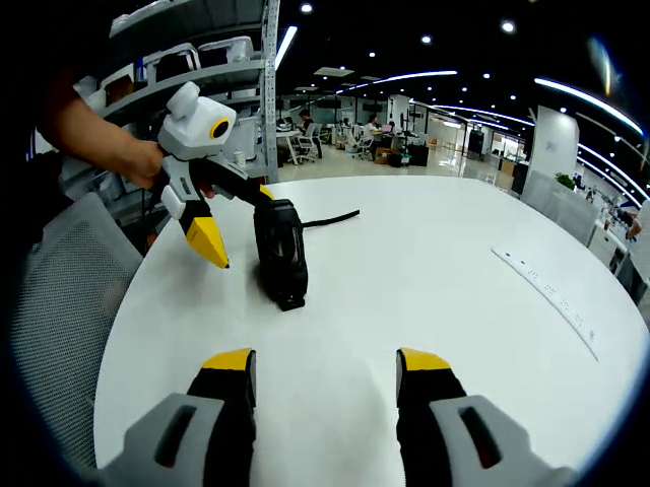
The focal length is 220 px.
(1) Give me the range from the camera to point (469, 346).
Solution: 15.8 cm
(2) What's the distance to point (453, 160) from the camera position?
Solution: 439.6 cm
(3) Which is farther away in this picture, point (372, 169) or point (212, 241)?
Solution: Point (372, 169)
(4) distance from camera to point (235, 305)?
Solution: 20.2 cm
